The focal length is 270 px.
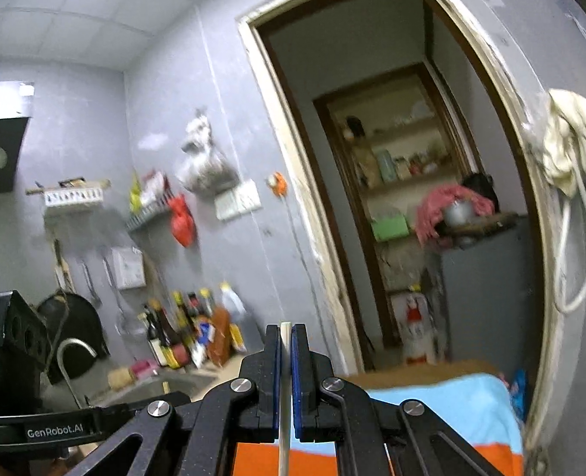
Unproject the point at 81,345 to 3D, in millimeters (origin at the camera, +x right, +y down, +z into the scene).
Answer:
(-613, 295, 535)

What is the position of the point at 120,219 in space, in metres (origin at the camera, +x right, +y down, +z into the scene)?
(-0.752, -0.100, 0.989)

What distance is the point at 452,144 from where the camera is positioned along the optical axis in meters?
1.577

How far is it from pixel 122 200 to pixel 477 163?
205.8cm

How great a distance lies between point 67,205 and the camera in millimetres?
685

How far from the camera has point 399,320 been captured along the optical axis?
1.851 m

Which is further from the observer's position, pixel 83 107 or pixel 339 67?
pixel 339 67

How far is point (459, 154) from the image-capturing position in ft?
5.077

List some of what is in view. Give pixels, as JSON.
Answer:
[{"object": "pale chopstick", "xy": [284, 457]}]

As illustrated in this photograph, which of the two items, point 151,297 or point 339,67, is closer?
point 151,297

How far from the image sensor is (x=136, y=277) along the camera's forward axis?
0.924 meters

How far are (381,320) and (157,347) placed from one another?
1.630 meters

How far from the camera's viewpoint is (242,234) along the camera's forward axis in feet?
2.879

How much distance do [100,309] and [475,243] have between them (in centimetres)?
151.2

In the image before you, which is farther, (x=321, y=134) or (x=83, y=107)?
(x=321, y=134)

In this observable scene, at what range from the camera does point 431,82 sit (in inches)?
60.51

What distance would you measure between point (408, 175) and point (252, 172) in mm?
1414

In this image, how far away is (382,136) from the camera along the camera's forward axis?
6.135ft
